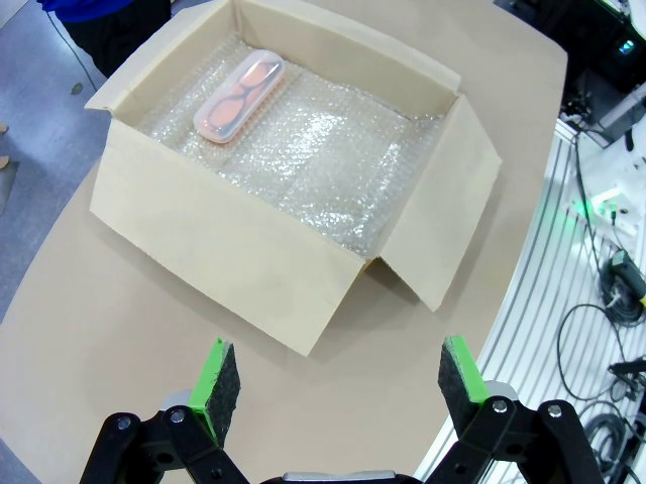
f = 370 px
[INFO] distance between the tan tabletop at (131,333) and the spot at (285,89) (cm): 39.4
[INFO] nearer to lens (the spot at (18,343) / the spot at (616,96)): spot at (18,343)
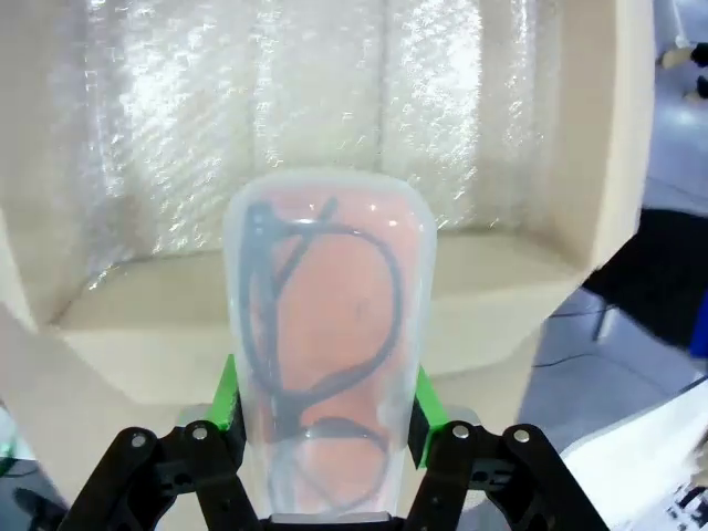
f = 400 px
[INFO] distance between the spot at (339,115) and the pink case at (326,331) (cm): 19.2
[INFO] nearer to lens (the spot at (339,115) / the pink case at (326,331)): pink case at (326,331)
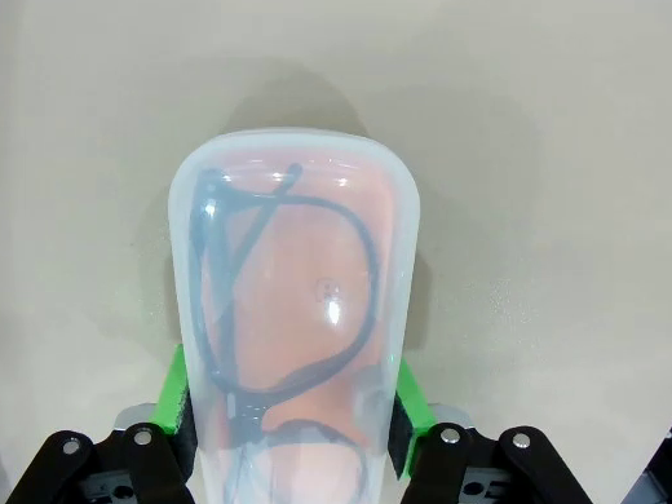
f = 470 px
[INFO] distance between the spot at (190,392) and the pale pink case at (292,319) (cm): 3.6
[INFO] nearer to lens (the spot at (642,489) / the spot at (204,207)): spot at (204,207)
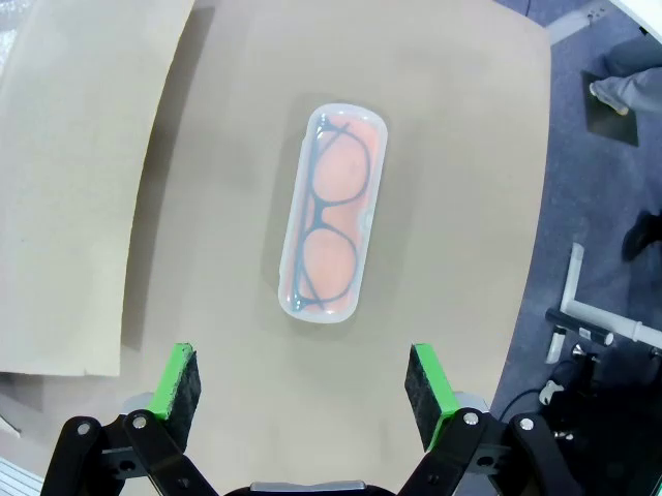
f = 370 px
[INFO] distance between the spot at (518,386) and the case at (333,212) (cm): 133.3
[INFO] nearer to lens (the spot at (645,299) / the case at (333,212)): case at (333,212)
